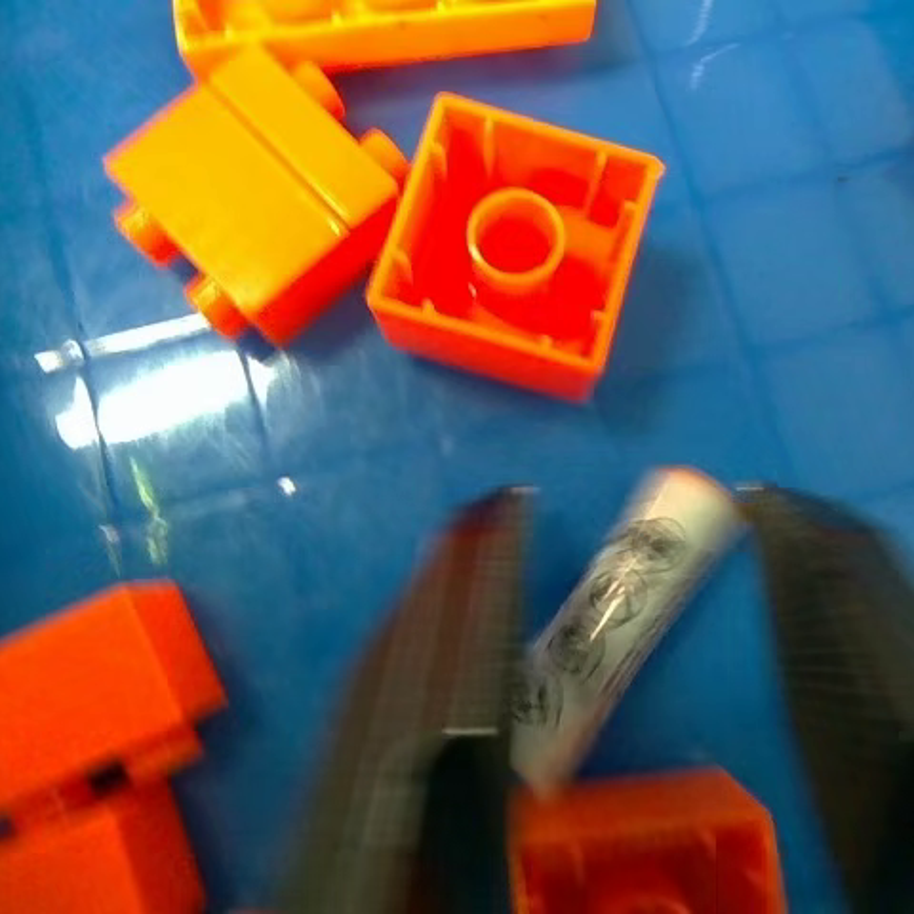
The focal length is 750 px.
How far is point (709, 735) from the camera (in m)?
0.114
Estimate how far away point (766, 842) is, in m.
0.093
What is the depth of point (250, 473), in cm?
12.0
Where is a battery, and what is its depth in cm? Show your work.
Position in the image: (612, 615)
Edge pixels: (570, 595), (651, 652)
Size in the image = √((651 − 570)² + (652 − 595)²) = 99 px
True size ≈ 1.4 cm
Distance from the camera = focal length × true size ÷ size in the image = 750 × 1.4 ÷ 99 = 10.6 cm
